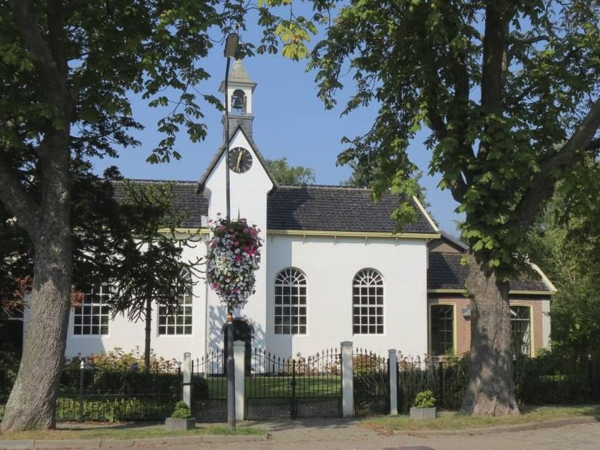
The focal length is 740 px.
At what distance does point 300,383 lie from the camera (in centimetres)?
1847

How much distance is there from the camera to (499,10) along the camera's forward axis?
15.3 m

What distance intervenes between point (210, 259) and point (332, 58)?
5.48 m

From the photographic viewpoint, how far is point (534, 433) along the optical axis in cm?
1472

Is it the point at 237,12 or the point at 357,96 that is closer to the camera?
the point at 237,12

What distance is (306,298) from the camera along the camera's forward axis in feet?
102

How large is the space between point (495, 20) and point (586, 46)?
2.07 m

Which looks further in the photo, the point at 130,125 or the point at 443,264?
the point at 443,264

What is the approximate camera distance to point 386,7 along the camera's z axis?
51.2 ft

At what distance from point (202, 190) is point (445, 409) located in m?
15.7

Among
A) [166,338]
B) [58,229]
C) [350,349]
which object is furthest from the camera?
[166,338]

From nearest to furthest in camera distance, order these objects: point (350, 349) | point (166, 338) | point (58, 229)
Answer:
point (58, 229) < point (350, 349) < point (166, 338)

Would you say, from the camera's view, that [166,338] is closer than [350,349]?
No

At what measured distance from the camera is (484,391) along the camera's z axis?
16.0 m

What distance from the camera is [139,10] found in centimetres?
1446

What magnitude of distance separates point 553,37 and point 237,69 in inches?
696

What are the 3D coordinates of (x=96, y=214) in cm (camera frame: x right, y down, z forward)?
(-521, -28, 1881)

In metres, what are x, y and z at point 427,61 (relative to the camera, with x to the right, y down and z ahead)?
(2.69, -3.46, 15.54)

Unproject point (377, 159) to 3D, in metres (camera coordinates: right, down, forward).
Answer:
(1.82, -1.53, 17.34)

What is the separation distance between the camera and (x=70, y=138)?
62.6ft

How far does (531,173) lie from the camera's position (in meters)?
16.2

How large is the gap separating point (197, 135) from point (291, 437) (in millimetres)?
6310

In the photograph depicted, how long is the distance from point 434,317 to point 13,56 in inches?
974
